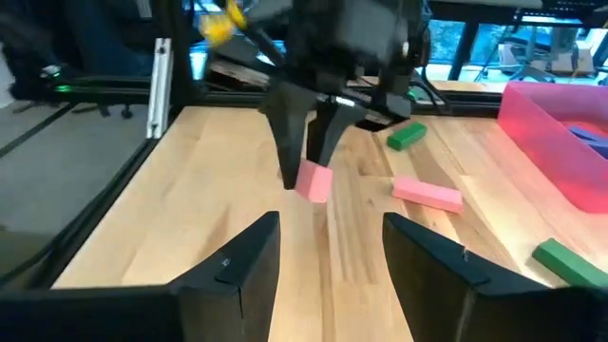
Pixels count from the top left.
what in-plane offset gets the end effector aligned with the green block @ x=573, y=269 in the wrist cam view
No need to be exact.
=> Right by 219 millimetres, down by 119 millimetres
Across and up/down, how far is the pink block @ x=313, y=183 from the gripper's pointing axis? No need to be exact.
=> Left by 8 millimetres, down by 34 millimetres
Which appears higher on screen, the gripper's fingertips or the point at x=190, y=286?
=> The gripper's fingertips
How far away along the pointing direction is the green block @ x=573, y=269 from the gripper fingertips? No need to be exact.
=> 126 millimetres
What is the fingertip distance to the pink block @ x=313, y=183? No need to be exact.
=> 122 millimetres
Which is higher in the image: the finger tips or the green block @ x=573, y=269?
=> The finger tips
